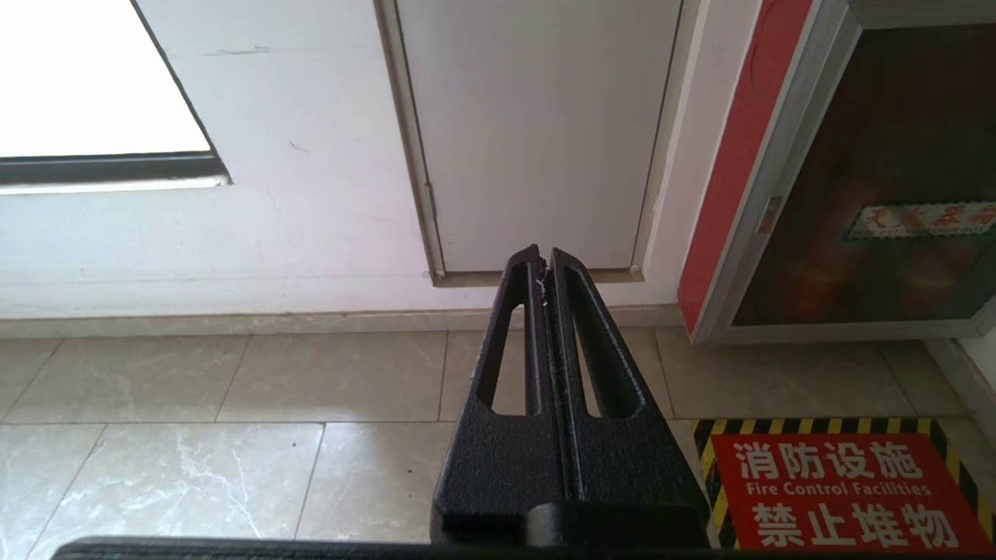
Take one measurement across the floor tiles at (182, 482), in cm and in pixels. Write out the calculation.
Physical span ≈ 60.6 cm
Edges: (65, 493), (312, 471)
Span in pixels = sqrt((312 - 65)^2 + (493 - 471)^2) = 248 px
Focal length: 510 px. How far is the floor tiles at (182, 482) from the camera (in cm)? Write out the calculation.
Distance from the camera = focal length * physical span / span in pixels = 510 * 60.6 / 248 = 124.6 cm
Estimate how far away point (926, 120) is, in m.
0.808
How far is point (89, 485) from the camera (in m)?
1.225
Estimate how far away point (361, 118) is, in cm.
102.1
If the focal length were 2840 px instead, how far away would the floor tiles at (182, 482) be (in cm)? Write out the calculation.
Distance from the camera = focal length * physical span / span in pixels = 2840 * 60.6 / 248 = 694.0 cm
